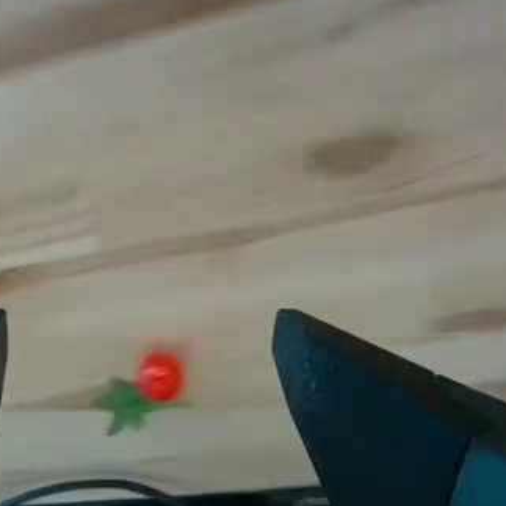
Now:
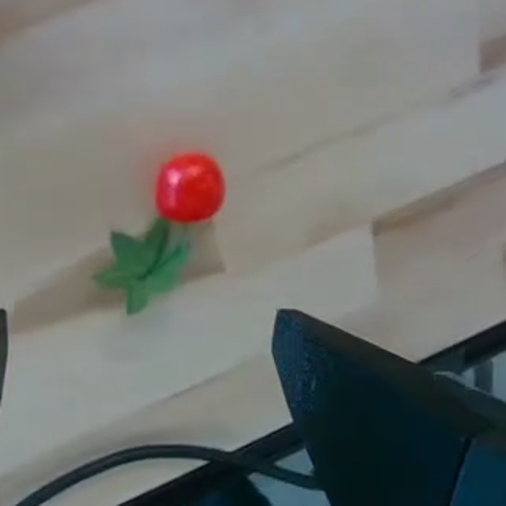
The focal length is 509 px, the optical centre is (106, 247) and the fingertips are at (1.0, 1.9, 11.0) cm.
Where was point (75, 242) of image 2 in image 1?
[84, 378]
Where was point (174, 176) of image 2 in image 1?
[146, 372]
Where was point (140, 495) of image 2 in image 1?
[108, 500]
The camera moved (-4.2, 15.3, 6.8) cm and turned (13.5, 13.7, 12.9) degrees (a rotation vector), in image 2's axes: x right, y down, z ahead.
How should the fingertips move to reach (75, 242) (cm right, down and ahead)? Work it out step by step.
Match in image 1: (84, 378)
Lens distortion: small
Corrected for the turn = (84, 378) rotated by (-13.5, -13.7, -12.9) degrees = (0, 540)
Parallax in y = 540 - 242 = 298 px
Pixels from centre = 540 - 247 = 293 px
Depth = (focal length × move down - pixels from centre × move ahead) / parallax = (509 × 15.3 - 293 × 6.8) / 298 = (7787.7 - 1992.4) / 298 = 5795.3 / 298 = 19.4 cm
Right of the camera = (x - centre x) × depth / focal length = (75 - 106) × 19.4 / 509 = -1.2 cm
Down from the camera = (y - centre y) × depth / focal length = (242 - 247) × 19.4 / 509 = -0.2 cm
Offset = (right, down, depth) - fingertips = (-1.2, -0.2, 19.4) - (1.0, 1.9, 11.0) = (-2.2, -2.1, 8.4) cm
Would the fingertips close on that exact spot? no
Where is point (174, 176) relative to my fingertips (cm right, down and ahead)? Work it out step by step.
Match in image 1: (146, 372)
Lens distortion: small
Corrected for the turn = (146, 372) rotated by (-13.5, -13.7, -12.9) degrees = (66, 510)
Parallax in y = 510 - 176 = 334 px
Pixels from centre = 510 - 247 = 263 px
Depth = (focal length × move down - pixels from centre × move ahead) / parallax = (509 × 15.3 - 263 × 6.8) / 334 = (7787.7 - 1788.4) / 334 = 5999.3 / 334 = 18.0 cm
Right of the camera = (x - centre x) × depth / focal length = (174 - 106) × 18.0 / 509 = 2.4 cm
Down from the camera = (y - centre y) × depth / focal length = (176 - 247) × 18.0 / 509 = -2.5 cm
Offset = (right, down, depth) - fingertips = (2.4, -2.5, 18.0) - (1.0, 1.9, 11.0) = (1.4, -4.4, 7.0) cm
Would the fingertips close on that exact spot? no
